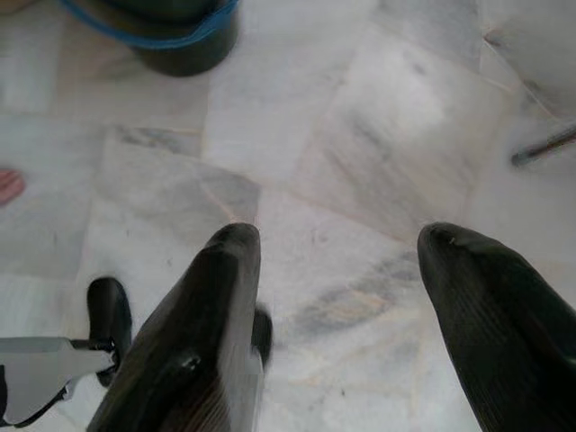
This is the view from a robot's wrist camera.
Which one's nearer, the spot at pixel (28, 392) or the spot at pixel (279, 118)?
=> spot at pixel (28, 392)
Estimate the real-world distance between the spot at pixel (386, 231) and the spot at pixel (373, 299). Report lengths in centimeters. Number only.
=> 12.8
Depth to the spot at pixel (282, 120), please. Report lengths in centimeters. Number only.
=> 69.1
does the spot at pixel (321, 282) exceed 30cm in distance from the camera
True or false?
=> True
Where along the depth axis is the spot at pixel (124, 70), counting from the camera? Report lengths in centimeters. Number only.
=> 71.2
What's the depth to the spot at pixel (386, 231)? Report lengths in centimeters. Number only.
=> 68.8
